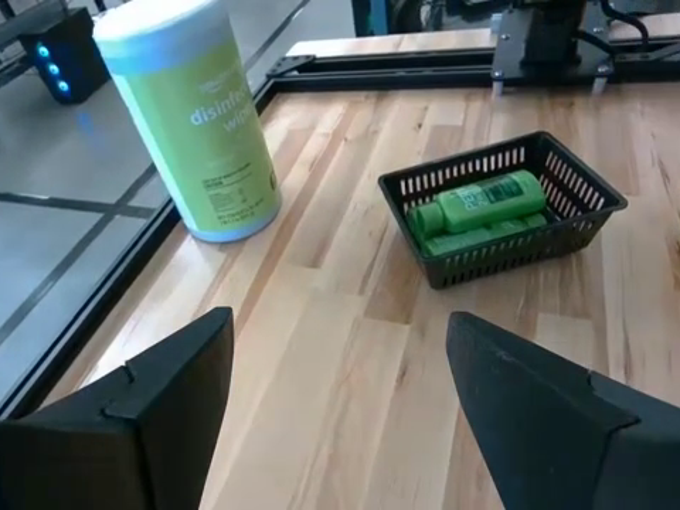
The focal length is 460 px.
What is the Euclidean distance from the gripper fingertips to the black basket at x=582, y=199, in centimeters? Reply in plain English.
About 33.9 cm from the black basket.
